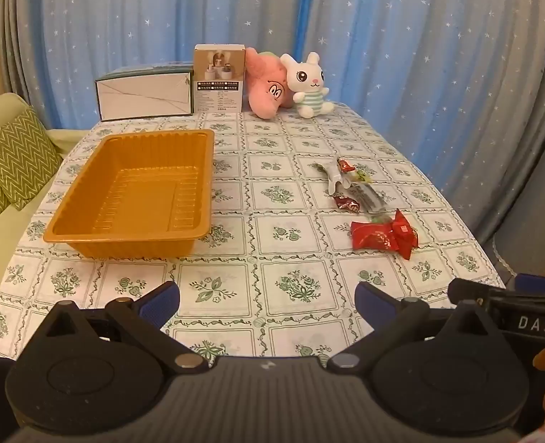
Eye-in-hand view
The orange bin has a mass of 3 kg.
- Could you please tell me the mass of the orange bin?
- The orange bin has a mass of 3 kg.
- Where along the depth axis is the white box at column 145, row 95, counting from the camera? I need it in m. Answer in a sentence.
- From the lens, the white box at column 145, row 95 is about 0.594 metres away.
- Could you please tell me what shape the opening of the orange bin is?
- The opening of the orange bin is rectangular.
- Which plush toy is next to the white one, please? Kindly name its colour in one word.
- Pink
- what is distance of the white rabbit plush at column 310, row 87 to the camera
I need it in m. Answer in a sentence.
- The distance between the lens and the white rabbit plush at column 310, row 87 is 0.653 metres.
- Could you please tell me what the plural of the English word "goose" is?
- The plural of "goose" is "geese".
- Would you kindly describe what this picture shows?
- A black gripper reaches over a table with a floral-patterned cover, which holds an orange bin, a few small wrapped packets, two boxes and two plush toys, with blue curtains behind.
